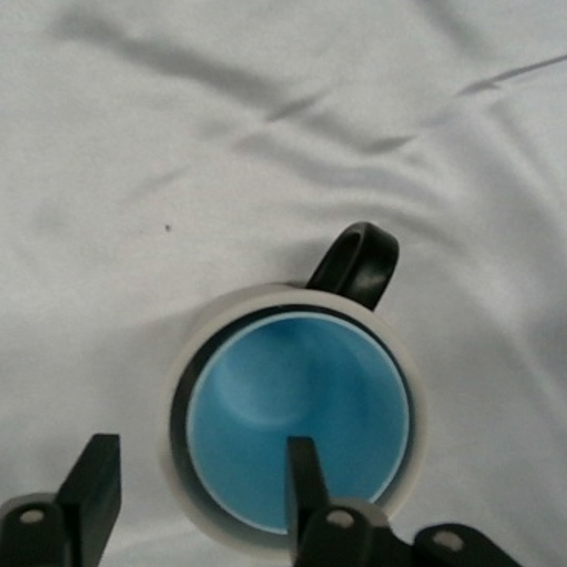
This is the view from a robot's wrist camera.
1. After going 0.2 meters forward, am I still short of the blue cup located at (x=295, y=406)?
Nope
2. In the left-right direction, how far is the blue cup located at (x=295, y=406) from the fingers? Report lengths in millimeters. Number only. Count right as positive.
36
